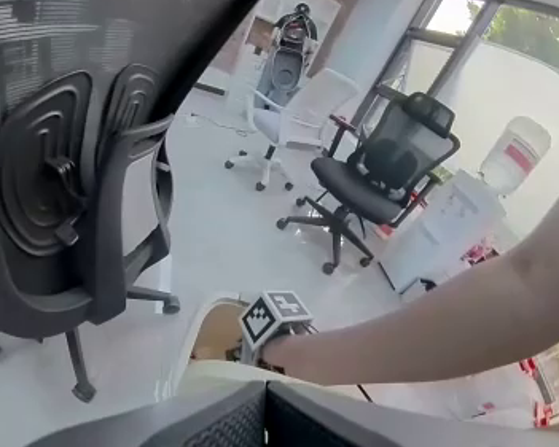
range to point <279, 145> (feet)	4.9
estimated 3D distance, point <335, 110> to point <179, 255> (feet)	4.5
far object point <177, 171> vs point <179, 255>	point <177, 171>
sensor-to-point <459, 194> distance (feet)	4.2
